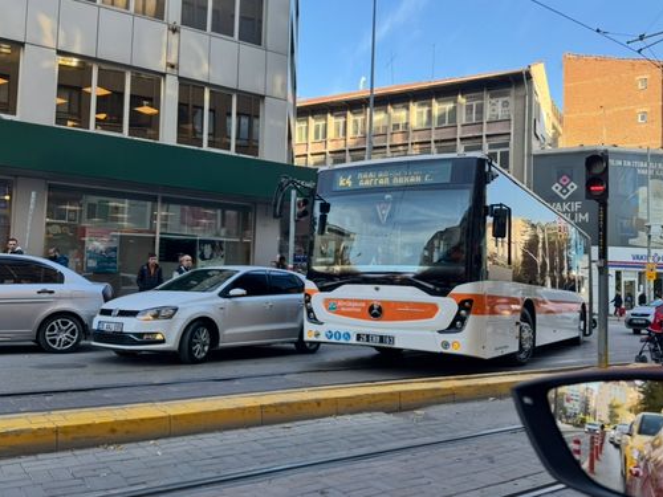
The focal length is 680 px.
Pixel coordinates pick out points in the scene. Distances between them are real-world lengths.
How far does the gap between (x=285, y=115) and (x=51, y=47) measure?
23.0 feet

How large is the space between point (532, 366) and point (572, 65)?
189ft

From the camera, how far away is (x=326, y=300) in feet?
32.8

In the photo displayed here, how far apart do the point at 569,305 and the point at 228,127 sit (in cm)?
1134

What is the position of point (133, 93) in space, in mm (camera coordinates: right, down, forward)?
(-5494, -4303, 19141)

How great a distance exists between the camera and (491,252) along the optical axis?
9497 mm

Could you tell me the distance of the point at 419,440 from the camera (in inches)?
243

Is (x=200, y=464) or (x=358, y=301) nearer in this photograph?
(x=200, y=464)

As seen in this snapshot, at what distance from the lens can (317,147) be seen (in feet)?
169

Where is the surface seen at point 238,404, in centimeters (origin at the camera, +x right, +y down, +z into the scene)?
(-88, 148, 649)

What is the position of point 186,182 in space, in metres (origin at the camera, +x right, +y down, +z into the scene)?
(-3.87, -1.77, 18.36)

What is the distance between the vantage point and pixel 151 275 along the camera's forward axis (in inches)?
597

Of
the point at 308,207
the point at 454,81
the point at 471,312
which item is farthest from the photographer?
the point at 454,81

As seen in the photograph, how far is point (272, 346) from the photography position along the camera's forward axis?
13.3 metres

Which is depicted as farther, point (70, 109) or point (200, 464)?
point (70, 109)

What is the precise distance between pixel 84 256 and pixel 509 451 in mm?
14668

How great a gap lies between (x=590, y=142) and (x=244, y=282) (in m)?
56.7

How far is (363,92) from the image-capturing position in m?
50.4

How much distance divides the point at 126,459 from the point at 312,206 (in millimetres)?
5801

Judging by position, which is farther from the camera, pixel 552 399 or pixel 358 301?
pixel 358 301

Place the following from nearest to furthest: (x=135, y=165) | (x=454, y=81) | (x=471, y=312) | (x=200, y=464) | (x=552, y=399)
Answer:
(x=552, y=399) < (x=200, y=464) < (x=471, y=312) < (x=135, y=165) < (x=454, y=81)

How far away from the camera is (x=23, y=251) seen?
53.6 feet

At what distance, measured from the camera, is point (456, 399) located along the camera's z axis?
8.08 meters
